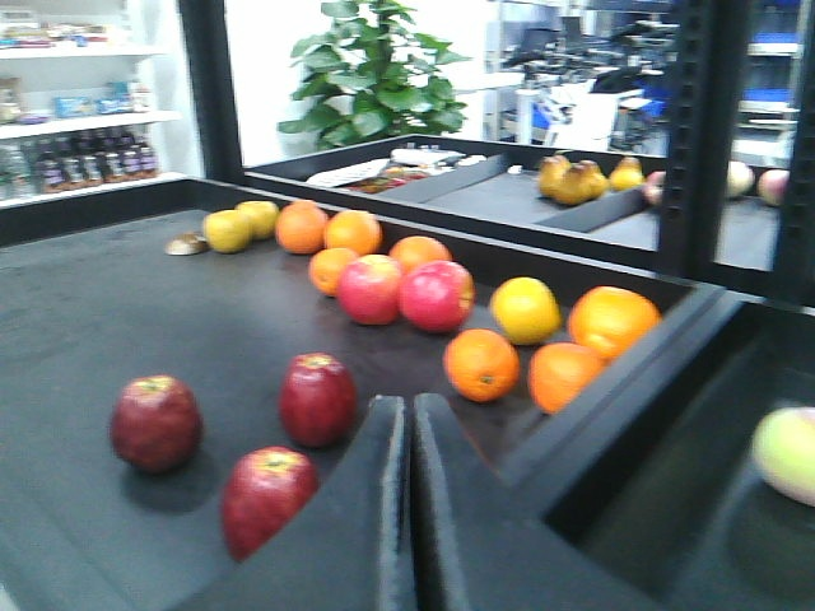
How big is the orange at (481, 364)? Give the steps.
True span ≈ 7.6 cm
Opposite edges: (457, 336), (506, 393)
Apparent span = √((506 - 457)² + (393 - 336)²) = 75 px
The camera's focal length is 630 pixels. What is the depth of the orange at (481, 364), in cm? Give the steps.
Distance from the camera = focal length × true span / apparent span = 630 × 7.6 / 75 = 63.8 cm
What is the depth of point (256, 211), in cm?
119.3
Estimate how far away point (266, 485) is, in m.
0.427
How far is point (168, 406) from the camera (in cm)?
53.5
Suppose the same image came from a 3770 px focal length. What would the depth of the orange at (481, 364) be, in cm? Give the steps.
Distance from the camera = focal length × true span / apparent span = 3770 × 7.6 / 75 = 382.0 cm
